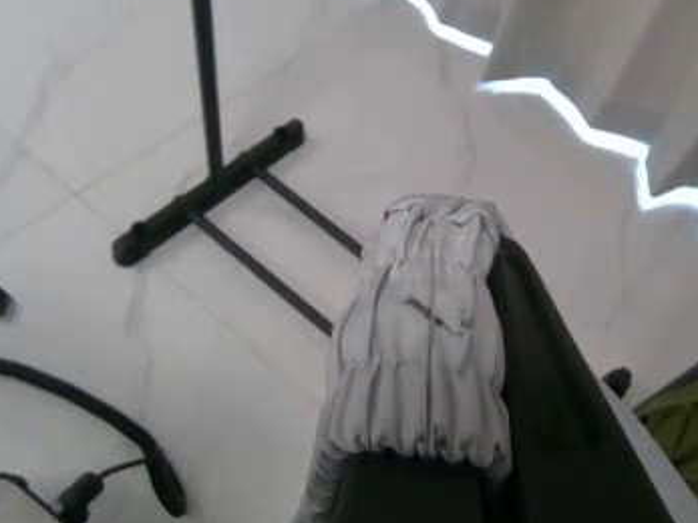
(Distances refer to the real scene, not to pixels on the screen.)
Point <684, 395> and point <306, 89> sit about 3.2 ft from each other.
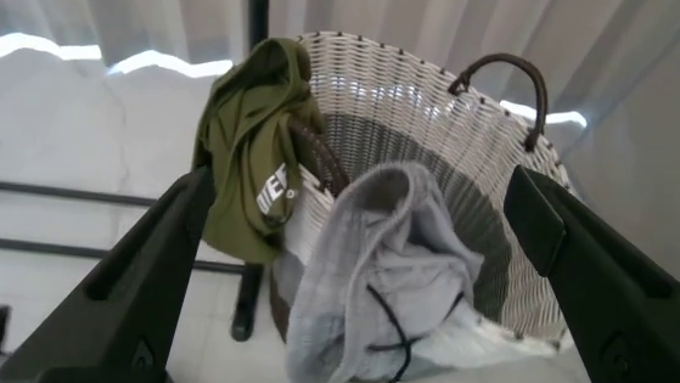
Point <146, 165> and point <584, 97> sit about 4.3 ft from each other.
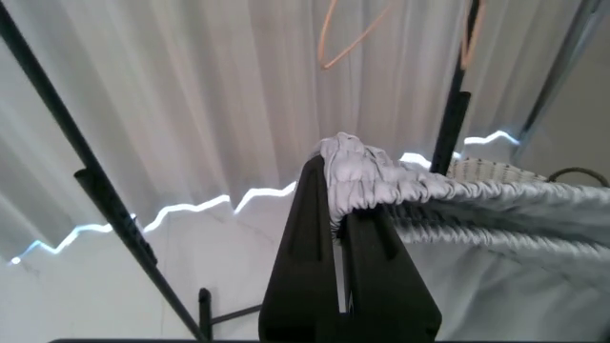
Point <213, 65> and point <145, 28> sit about 0.8 ft from each other.
